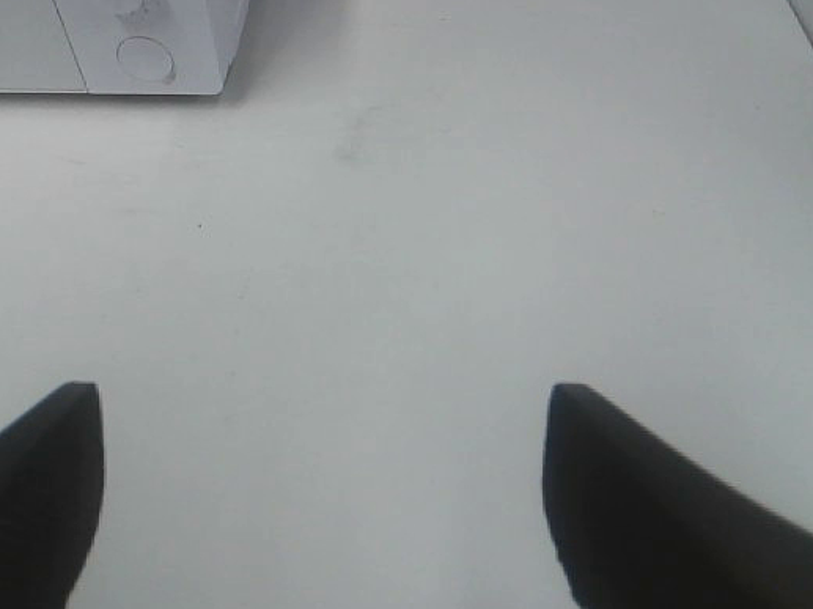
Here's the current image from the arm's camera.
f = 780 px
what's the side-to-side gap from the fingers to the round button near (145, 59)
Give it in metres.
Left by 0.107 metres.
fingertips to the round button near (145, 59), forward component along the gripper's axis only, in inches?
16.2 inches.
